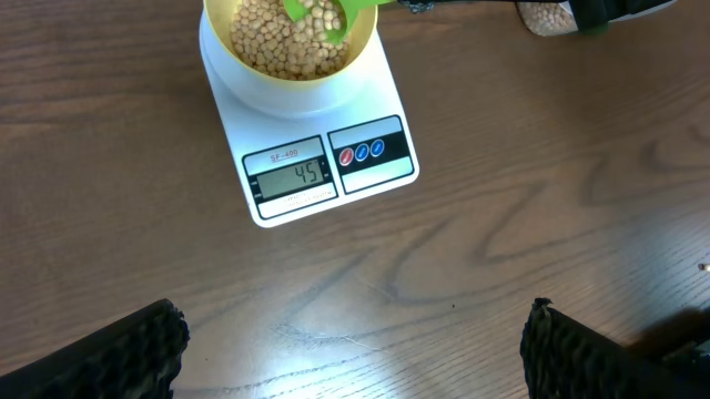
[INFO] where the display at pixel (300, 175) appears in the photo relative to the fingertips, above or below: above
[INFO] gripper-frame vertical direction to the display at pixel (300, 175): down
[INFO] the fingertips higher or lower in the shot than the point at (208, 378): higher
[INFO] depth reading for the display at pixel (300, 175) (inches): 12.0
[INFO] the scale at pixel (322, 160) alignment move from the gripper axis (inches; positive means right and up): -1.2, -1.3
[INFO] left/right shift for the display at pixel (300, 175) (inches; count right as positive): -1.9
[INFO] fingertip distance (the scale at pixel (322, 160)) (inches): 8.8
